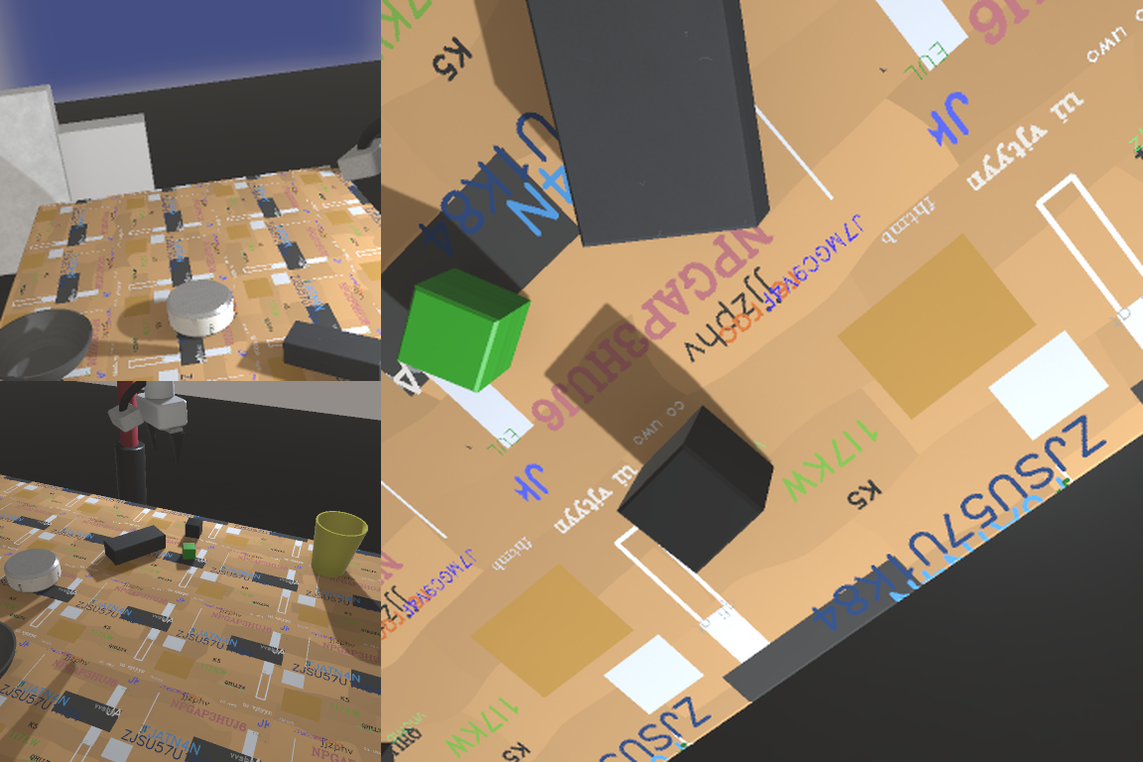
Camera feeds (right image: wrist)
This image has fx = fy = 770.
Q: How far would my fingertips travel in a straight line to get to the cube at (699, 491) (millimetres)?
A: Approx. 138 millimeters
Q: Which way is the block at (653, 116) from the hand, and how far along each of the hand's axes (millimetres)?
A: Left by 37 millimeters, up by 70 millimeters, forward by 121 millimeters
